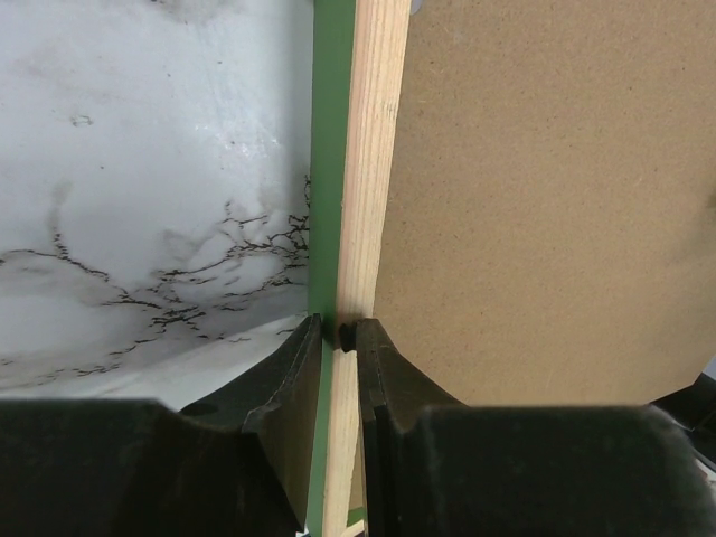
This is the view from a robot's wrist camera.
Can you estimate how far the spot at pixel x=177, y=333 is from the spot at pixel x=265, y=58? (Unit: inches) About 3 in.
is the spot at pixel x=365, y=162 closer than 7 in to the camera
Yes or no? yes
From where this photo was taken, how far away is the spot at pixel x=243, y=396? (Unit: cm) I'd say 8 cm.
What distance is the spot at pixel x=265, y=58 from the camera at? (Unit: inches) About 4 in.
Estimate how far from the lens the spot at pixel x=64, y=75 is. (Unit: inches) Roughly 3 in from the viewpoint.
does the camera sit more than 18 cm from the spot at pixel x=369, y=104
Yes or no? no
